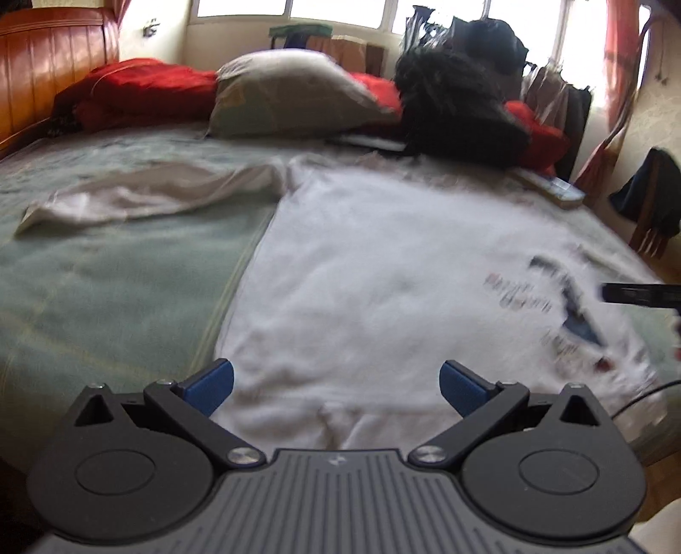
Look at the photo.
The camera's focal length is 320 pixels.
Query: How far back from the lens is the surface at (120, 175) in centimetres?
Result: about 34.8cm
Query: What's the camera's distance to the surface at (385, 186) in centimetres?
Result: about 45.9cm
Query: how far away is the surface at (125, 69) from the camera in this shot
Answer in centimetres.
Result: about 67.2cm
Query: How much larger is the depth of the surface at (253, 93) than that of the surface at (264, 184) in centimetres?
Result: about 25.5cm
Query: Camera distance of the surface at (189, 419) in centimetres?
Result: about 7.2cm
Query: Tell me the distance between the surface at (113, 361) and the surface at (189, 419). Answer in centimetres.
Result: about 13.9cm
